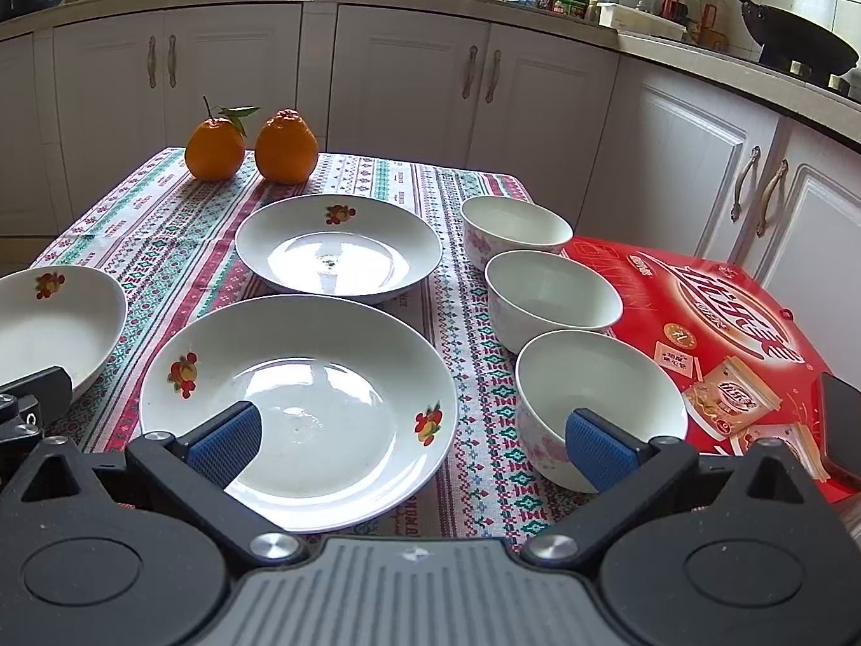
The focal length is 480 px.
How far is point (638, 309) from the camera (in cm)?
45.2
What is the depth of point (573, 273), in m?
0.38
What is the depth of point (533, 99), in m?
1.15
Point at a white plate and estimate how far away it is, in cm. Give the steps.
Position in the image: (362, 249)
Edges: (237, 232), (440, 259)
Span in pixels = sqrt((440 - 237)**2 + (259 - 232)**2) = 205 px
Real span ~ 17.9 cm
Distance from the camera = focal length * real span / span in pixels = 480 * 17.9 / 205 = 41.9 cm
